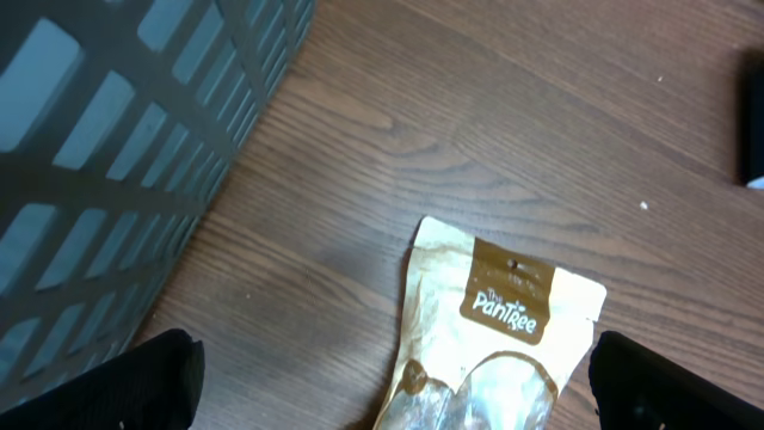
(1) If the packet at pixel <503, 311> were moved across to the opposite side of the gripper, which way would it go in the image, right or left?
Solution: Left
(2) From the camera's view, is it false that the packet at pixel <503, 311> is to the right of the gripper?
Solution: No
